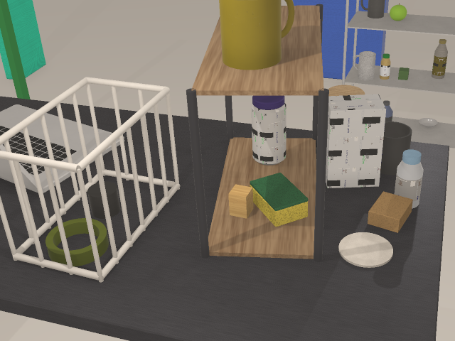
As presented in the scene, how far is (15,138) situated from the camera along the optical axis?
4.455ft

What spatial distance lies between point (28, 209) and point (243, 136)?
1.789 feet

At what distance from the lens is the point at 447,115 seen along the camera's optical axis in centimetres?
305.5

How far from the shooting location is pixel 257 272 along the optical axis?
0.96m

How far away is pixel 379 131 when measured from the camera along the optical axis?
108.7cm

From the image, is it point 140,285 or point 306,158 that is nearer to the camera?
point 140,285

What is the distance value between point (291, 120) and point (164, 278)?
221.4 cm

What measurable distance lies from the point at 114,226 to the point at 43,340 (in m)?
1.00

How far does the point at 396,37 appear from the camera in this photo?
4.03 m

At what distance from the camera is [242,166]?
1.22 meters

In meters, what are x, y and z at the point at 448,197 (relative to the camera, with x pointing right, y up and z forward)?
(0.878, -0.109, 2.450)

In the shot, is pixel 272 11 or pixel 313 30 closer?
pixel 272 11

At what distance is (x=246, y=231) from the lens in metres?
1.04

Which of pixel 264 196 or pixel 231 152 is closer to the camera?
pixel 264 196

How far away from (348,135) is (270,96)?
0.558 ft

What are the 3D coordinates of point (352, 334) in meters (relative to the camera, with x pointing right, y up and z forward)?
(0.170, -0.224, 0.840)

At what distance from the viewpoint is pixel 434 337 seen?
0.83 m
